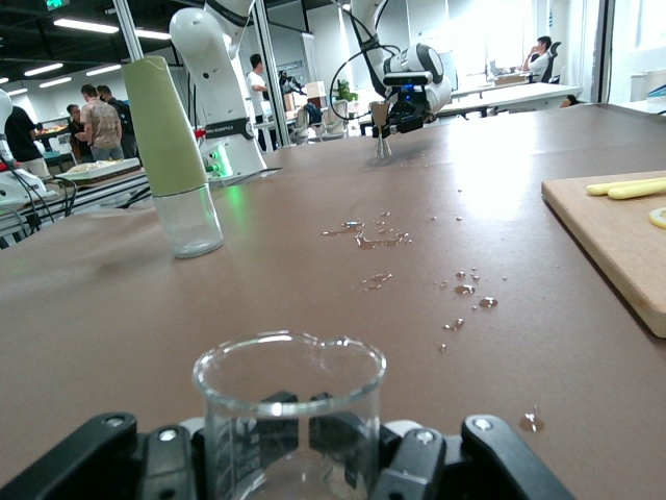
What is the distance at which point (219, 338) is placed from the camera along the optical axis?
316 mm

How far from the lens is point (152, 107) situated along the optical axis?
463 mm

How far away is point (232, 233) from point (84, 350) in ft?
0.929

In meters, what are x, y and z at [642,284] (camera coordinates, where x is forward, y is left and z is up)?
(0.253, -0.194, -0.021)

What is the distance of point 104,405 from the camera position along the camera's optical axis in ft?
0.848

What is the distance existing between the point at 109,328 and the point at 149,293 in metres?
0.068

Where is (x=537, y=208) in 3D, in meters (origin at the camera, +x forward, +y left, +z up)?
(0.476, -0.239, 0.051)

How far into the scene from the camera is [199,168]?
0.503m

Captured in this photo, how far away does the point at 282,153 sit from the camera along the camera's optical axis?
4.916 ft

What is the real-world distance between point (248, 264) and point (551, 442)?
13.73 inches

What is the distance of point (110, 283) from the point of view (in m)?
0.473

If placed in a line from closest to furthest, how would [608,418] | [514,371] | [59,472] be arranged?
1. [59,472]
2. [608,418]
3. [514,371]

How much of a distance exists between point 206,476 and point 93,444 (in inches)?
1.18

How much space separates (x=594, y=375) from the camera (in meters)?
0.213

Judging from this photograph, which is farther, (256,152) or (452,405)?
(256,152)

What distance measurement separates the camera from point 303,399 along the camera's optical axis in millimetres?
150

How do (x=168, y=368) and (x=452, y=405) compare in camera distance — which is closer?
(x=452, y=405)

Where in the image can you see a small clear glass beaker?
(288, 413)
